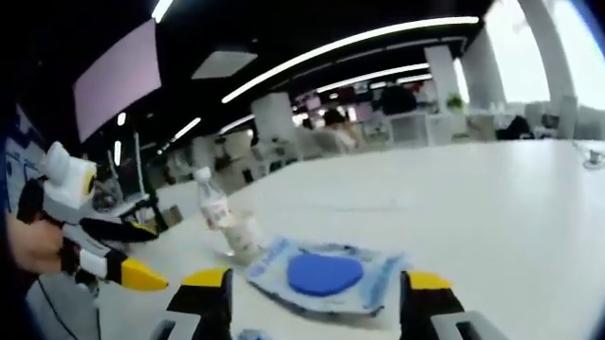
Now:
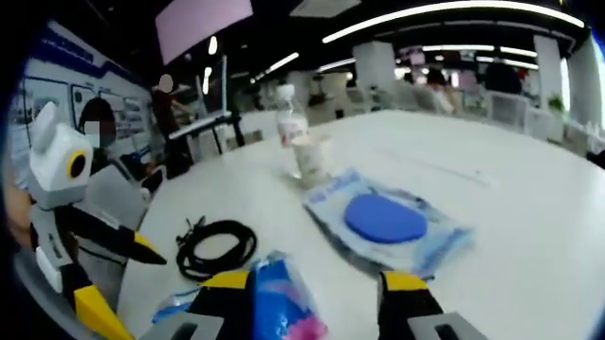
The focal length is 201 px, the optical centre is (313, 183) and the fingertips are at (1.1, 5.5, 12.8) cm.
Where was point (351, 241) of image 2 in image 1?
[303, 301]
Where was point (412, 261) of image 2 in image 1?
[362, 300]
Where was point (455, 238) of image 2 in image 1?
[390, 266]
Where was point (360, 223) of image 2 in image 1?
[305, 284]
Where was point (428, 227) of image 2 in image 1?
[363, 267]
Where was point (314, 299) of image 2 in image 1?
out of view
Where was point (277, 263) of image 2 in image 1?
out of view
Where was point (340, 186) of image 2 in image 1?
[274, 254]
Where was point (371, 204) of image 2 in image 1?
[307, 263]
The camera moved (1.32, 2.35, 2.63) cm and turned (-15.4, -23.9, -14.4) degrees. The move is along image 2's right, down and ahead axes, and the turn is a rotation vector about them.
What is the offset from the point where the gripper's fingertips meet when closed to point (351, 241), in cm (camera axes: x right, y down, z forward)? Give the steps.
Same point in image 1: (303, 301)
Lens distortion: too large to triangulate
Depth by eye ~ 19.3 cm
Right of the camera ~ 3.8 cm
Down from the camera ~ 5.7 cm
From the fingertips = (right, down, depth) - fingertips = (3.8, 5.7, 19.3) - (1.1, 5.5, 12.8) = (2.7, 0.2, 6.5) cm
Between the fingers? no
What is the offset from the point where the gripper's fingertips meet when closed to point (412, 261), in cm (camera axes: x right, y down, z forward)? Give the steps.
Same point in image 1: (362, 300)
Lens distortion: too large to triangulate
Depth by eye ~ 15.1 cm
Right of the camera ~ 8.7 cm
Down from the camera ~ 6.8 cm
From the fingertips = (right, down, depth) - fingertips = (8.7, 6.8, 15.1) - (1.1, 5.5, 12.8) = (7.6, 1.3, 2.3) cm
Between the fingers? no
